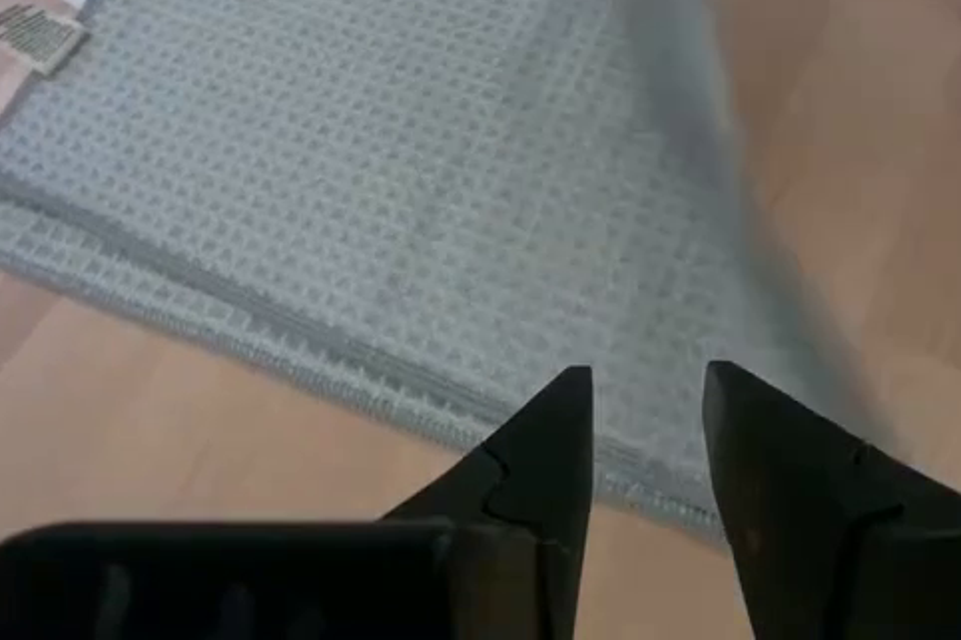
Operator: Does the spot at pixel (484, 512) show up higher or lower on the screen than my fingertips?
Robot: Lower
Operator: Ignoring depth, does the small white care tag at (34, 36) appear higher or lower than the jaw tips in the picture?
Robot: Higher
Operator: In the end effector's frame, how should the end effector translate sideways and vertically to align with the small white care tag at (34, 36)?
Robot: 24 centimetres left, then 6 centimetres up
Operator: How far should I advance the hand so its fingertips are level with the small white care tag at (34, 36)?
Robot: Approximately 18 centimetres
